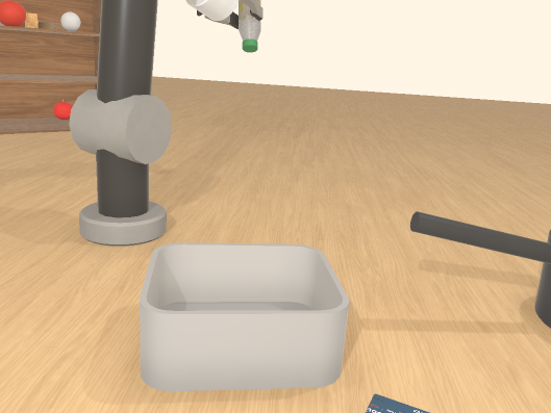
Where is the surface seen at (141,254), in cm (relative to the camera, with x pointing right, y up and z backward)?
(-18.5, -6.6, -68.2)

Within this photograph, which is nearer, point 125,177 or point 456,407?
point 456,407

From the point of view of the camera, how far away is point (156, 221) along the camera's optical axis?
725 millimetres

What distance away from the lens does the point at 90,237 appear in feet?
2.31

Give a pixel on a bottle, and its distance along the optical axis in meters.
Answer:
[249,23], 0.938 meters

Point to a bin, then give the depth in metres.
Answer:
[241, 335], 0.408 metres

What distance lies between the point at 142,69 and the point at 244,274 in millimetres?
326

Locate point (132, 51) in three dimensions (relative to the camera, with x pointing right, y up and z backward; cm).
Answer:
(-19.2, 20.9, -66.1)

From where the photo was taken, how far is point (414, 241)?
0.80 metres

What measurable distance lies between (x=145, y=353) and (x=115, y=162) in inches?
13.81

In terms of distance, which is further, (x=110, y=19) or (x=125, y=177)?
(x=125, y=177)

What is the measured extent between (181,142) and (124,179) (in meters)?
0.84

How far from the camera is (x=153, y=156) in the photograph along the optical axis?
70.8cm

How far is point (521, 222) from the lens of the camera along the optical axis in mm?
944

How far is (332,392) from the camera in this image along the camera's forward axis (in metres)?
0.43

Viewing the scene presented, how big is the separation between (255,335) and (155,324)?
81mm

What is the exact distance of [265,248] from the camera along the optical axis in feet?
1.80

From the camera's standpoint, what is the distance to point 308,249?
0.55m
